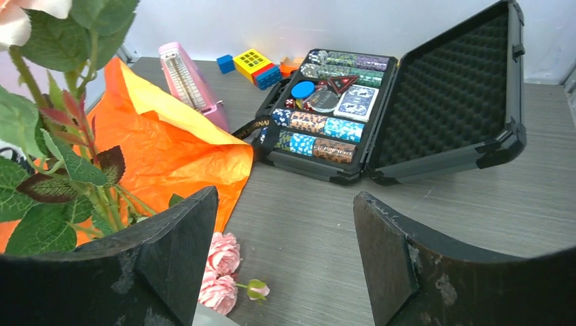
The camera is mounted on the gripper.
Operator: Sharing only one half of the picture, left or right, which half would mostly leave out the veined leaf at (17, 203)?
Robot: right
Operator: Which half, top or bottom, does the veined leaf occupy after the frame is given a three-quarter turn anticlockwise?
Robot: top
